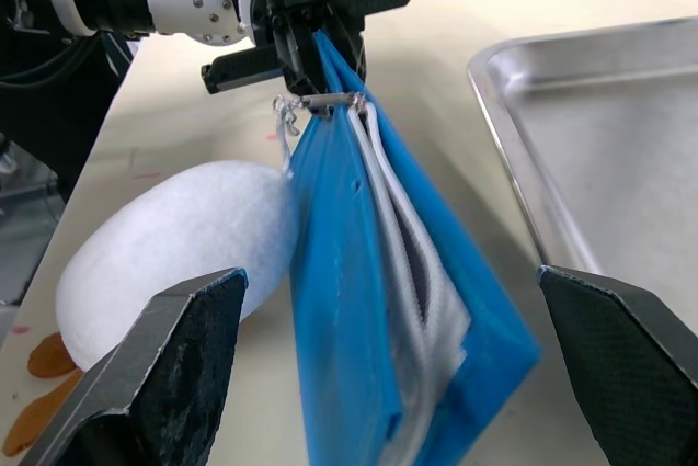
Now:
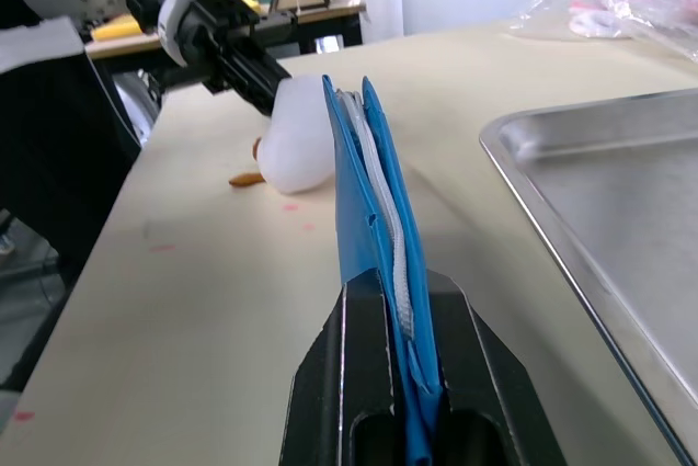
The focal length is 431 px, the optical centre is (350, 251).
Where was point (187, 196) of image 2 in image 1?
[172, 123]
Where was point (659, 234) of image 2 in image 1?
[631, 176]
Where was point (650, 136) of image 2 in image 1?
[648, 70]
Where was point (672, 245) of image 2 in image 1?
[641, 188]
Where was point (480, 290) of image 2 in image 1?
hidden
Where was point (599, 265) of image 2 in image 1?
[565, 206]
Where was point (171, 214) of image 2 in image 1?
[156, 141]
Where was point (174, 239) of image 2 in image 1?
[158, 167]
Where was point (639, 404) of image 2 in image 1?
hidden
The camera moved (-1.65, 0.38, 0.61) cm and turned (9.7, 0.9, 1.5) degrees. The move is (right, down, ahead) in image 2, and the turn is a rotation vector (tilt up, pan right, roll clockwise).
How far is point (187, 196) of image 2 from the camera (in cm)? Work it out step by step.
Same point in image 1: (172, 123)
Lens distortion: small
With the camera's turn undone = (172, 123) rotated by (-9.7, -0.9, -1.5) degrees = (168, 203)
Shift in x = 168 - 187 = -19 px
Pixels from centre = 168 - 350 = -182 px
Depth = (focal length × move right - pixels from centre × move ahead) / shift = (431 × (-1.65) - (-182) × 0.61) / (-19) = (-711.15 - (-111.02)) / (-19) = -600.13 / (-19) = 31.6 cm
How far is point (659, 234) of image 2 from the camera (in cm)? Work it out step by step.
Same point in image 1: (631, 176)
Lens distortion: small
With the camera's turn undone = (631, 176) rotated by (-9.7, -0.9, -1.5) degrees = (616, 243)
Shift in x = 616 - 659 = -43 px
Pixels from centre = 616 - 350 = 266 px
Depth = (focal length × move right - pixels from centre × move ahead) / shift = (431 × (-1.65) - 266 × 0.61) / (-43) = (-711.15 - 162.26) / (-43) = -873.41 / (-43) = 20.3 cm
